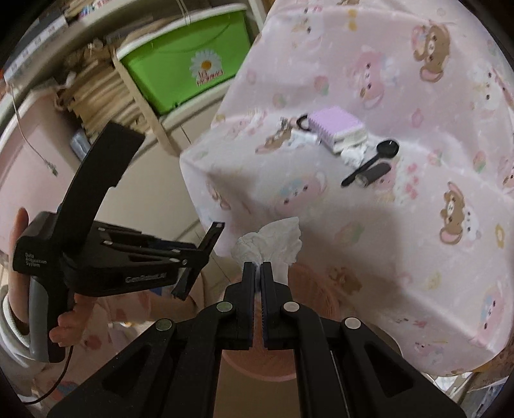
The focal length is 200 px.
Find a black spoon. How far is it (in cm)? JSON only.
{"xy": [388, 148], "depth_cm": 20.5}
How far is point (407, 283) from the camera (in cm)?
12.4
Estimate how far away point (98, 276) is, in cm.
7.8
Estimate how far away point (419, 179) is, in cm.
17.5
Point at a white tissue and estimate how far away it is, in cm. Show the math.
Pixel: (277, 243)
Opposite edges: (246, 234), (297, 253)
Apparent size = √((297 − 246)² + (253 − 234)²) = 54 px
Actual size ≈ 4.3 cm
Distance from the camera = focal length × actual size ÷ apparent size = 200 × 4.3 ÷ 54 = 15.9 cm
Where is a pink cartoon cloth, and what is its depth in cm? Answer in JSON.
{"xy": [416, 250], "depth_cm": 13.6}
